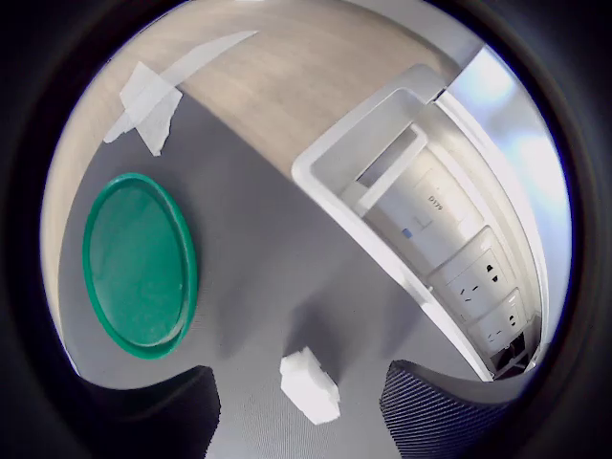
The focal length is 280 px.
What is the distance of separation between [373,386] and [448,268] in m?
0.15

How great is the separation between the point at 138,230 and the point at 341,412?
0.12 meters

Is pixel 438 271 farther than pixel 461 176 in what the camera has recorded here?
Yes

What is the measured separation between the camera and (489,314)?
197 mm

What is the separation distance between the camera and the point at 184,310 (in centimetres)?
8.9

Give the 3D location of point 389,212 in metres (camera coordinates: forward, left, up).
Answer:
(0.210, -0.065, 0.020)

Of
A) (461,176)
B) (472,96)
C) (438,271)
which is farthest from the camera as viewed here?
(438,271)

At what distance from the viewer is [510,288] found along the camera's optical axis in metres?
0.18

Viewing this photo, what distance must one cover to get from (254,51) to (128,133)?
0.08 metres

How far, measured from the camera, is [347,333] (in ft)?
0.31

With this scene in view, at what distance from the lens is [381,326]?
0.09 m

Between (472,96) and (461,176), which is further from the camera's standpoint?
(461,176)

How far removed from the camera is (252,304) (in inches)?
3.67

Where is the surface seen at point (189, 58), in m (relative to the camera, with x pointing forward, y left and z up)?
(0.101, 0.072, 0.108)

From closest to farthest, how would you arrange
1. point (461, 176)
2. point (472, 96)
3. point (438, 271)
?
point (472, 96) < point (461, 176) < point (438, 271)

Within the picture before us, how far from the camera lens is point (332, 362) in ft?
0.30

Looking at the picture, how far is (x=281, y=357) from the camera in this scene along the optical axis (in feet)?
0.30

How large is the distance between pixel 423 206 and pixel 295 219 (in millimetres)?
139

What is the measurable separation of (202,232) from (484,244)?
0.21 metres

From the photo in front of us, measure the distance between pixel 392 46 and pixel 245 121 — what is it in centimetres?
10.1

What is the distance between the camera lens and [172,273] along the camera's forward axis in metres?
0.09

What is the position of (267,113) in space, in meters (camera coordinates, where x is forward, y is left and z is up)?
(0.099, 0.017, 0.051)
